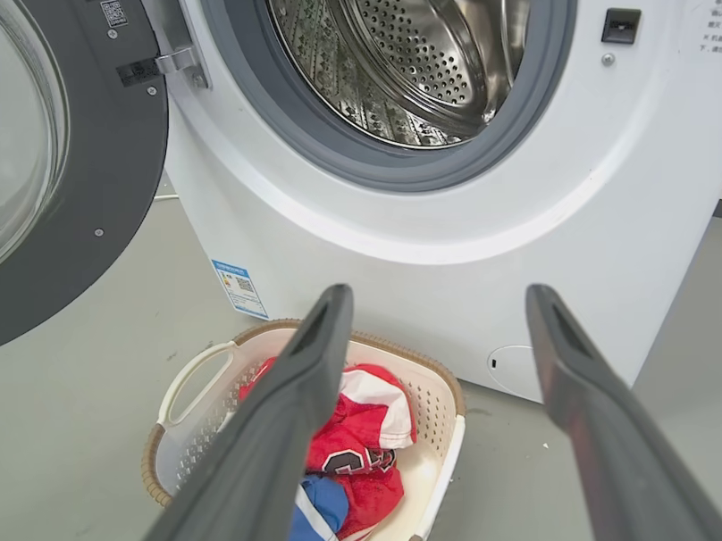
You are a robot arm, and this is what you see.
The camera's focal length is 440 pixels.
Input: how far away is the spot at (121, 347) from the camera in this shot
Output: 31.8 inches
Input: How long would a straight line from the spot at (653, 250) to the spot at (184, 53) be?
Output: 19.2 inches
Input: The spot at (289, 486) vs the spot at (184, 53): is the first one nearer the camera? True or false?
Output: true
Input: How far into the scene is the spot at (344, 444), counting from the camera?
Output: 19.9 inches
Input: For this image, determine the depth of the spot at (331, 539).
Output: 17.4 inches
